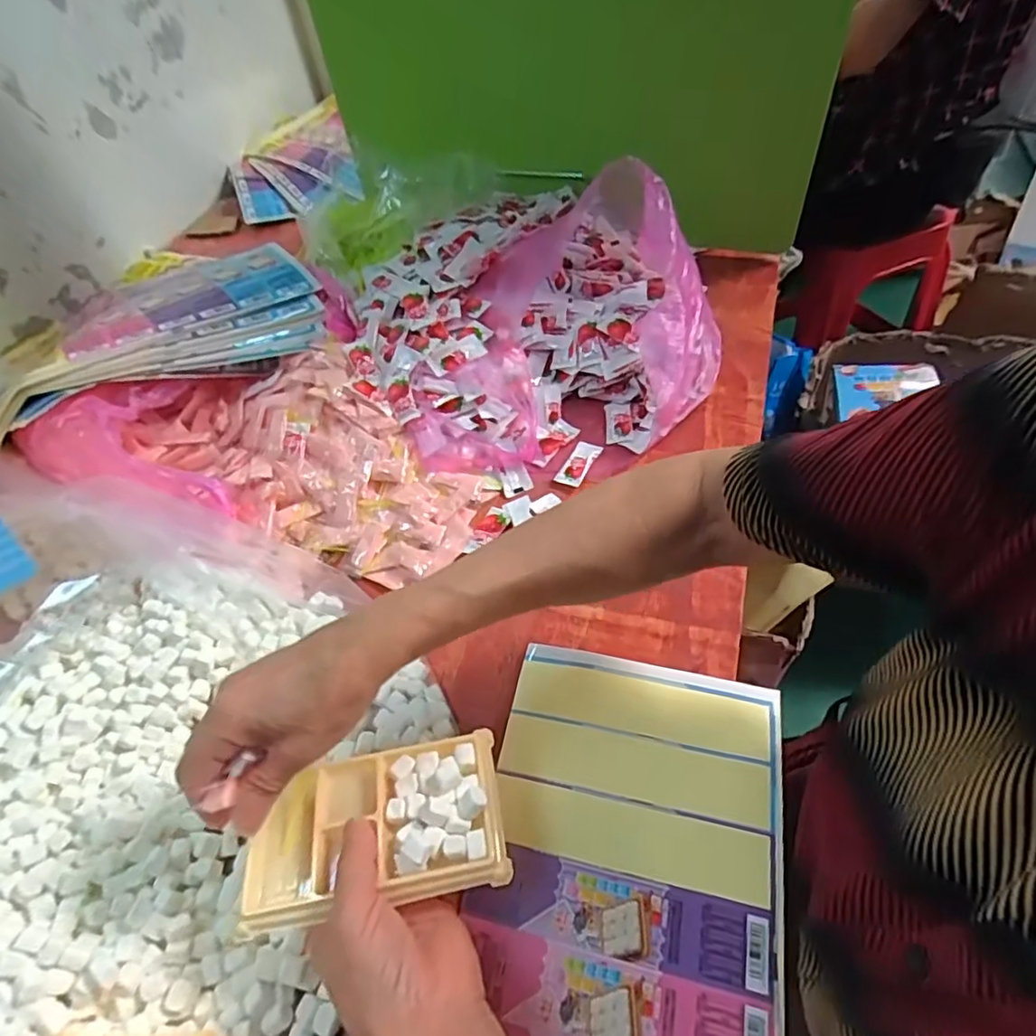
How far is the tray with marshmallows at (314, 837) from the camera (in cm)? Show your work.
Endpoints: (245, 858), (501, 806)
True size ≈ 14.0 cm
Size in the image = sqrt((501 - 245)^2 + (858 - 806)^2) = 261 px
Focal length ≈ 600 px
Depth = focal length * true size / size in the image = 600 * 14.0 / 261 = 32.2 cm
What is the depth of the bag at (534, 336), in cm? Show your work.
Endpoints: (357, 374), (695, 260)
True size ≈ 35.6 cm
Size in the image = sqrt((695 - 357)^2 + (374 - 260)^2) = 357 px
Depth = focal length * true size / size in the image = 600 * 35.6 / 357 = 59.8 cm
